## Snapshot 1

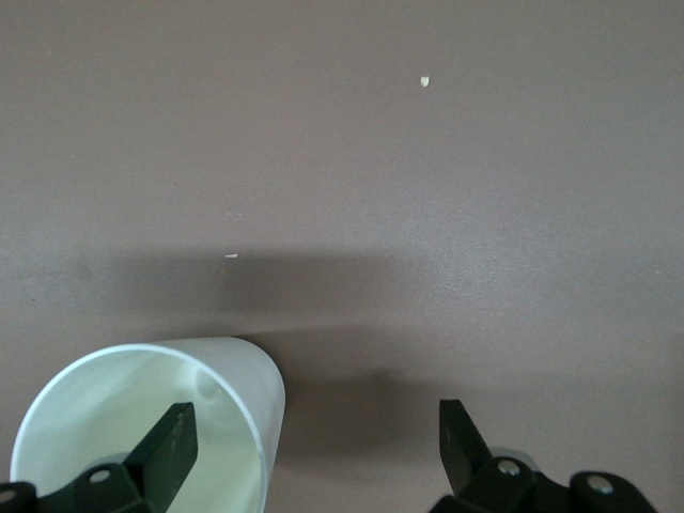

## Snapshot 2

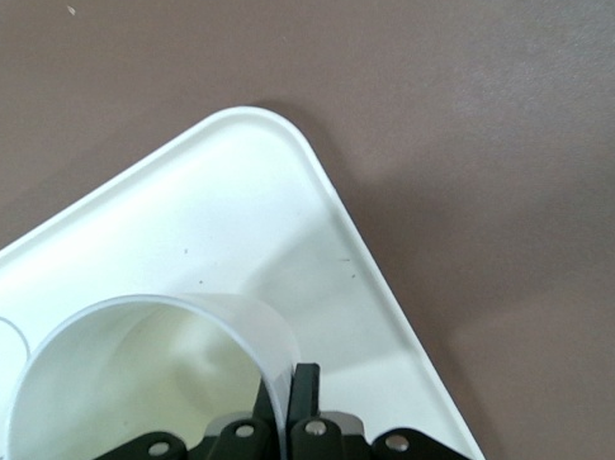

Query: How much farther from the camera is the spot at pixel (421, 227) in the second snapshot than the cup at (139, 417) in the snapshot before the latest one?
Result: 4.4 cm
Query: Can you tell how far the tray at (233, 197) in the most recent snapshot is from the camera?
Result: 22.9 cm
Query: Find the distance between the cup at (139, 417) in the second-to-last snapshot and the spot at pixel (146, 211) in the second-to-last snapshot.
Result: 9.7 cm
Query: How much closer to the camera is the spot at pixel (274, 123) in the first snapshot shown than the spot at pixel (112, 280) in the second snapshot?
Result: 4.7 cm
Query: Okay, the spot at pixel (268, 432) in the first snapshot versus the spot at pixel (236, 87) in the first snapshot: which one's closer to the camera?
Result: the spot at pixel (268, 432) in the first snapshot
